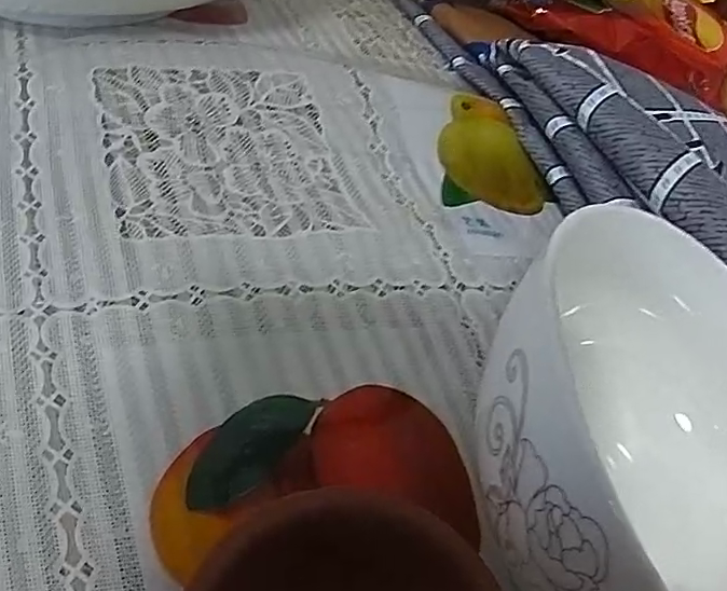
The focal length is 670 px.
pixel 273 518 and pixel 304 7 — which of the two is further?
pixel 304 7

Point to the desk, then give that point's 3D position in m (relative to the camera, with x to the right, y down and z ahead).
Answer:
[8,326], at (-0.084, 0.005, 0.144)

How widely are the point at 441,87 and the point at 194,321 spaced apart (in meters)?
0.179

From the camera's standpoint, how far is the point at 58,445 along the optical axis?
13.0 cm

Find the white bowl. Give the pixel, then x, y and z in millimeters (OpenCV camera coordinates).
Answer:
(676,455), at (98, 41, 184)

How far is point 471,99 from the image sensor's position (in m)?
0.282

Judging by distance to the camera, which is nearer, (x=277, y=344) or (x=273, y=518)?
(x=273, y=518)

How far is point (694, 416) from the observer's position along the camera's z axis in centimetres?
18.4

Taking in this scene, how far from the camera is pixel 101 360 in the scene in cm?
14.7

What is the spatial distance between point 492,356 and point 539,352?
0.028m

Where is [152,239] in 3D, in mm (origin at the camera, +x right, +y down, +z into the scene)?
(-56, -16, 176)

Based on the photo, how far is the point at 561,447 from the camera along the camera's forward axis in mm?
112

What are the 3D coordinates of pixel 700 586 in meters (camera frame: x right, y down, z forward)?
(0.107, 0.076, 0.169)

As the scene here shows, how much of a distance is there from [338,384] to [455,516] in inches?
1.76

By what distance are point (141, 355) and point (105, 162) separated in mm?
71

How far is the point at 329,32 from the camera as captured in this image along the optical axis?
0.972ft

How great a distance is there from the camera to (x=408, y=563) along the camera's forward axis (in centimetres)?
12.1

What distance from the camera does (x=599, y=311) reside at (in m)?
0.174
